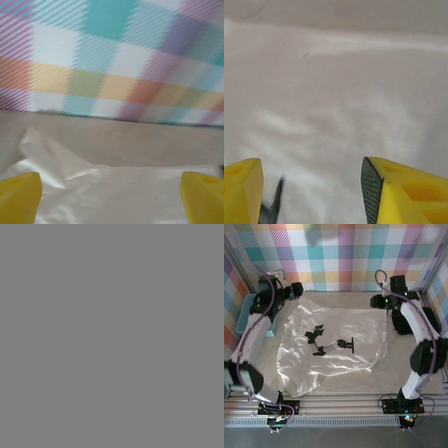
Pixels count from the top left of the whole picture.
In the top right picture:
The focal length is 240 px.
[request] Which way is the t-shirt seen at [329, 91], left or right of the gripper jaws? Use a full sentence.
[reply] From the hand's current position, the t-shirt seen at [329, 91] is to the right.
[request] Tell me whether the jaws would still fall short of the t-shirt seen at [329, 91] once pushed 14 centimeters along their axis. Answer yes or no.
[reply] yes
